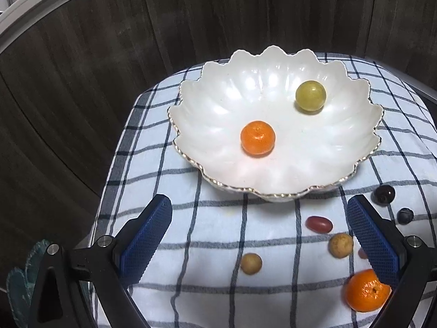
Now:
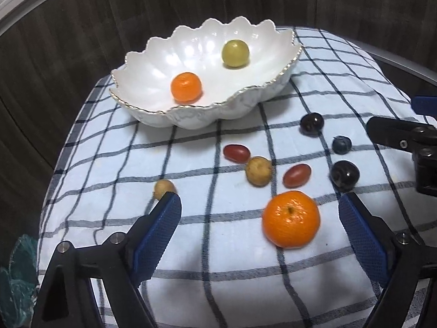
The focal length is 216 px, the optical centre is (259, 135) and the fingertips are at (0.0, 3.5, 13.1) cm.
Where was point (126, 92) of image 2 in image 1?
[186, 136]
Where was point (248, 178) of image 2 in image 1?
[331, 250]
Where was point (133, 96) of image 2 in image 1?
[194, 139]
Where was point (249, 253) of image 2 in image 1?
[330, 315]
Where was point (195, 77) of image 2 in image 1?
[269, 129]
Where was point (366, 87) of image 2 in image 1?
[424, 148]
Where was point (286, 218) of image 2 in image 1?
[370, 296]
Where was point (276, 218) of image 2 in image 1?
[364, 296]
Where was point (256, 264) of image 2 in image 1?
[335, 323]
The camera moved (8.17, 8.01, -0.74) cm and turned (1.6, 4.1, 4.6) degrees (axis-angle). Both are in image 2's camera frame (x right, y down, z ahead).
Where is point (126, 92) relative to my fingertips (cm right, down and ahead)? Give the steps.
In image 1: (186, 136)
Lens distortion: too large to triangulate
Depth ≈ 25.7 cm
Right of the camera ≈ -18.6 cm
Down from the camera ≈ -6.0 cm
Offset = (right, down, depth) - fingertips = (-18.6, -6.0, 25.7) - (0.0, 3.5, 13.1) = (-18.6, -9.5, 12.6) cm
Between the fingers? no
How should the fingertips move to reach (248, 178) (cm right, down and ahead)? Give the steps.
In image 1: (331, 250)
Lens distortion: too large to triangulate
Depth ≈ 19.6 cm
Right of the camera = (x - centre x) · depth / focal length = (248 - 259) · 19.6 / 216 = -1.0 cm
Down from the camera = (y - centre y) · depth / focal length = (178 - 135) · 19.6 / 216 = 3.9 cm
Offset = (right, down, depth) - fingertips = (-1.0, 3.9, 19.6) - (0.0, 3.5, 13.1) = (-1.0, 0.4, 6.5) cm
Between the fingers? no
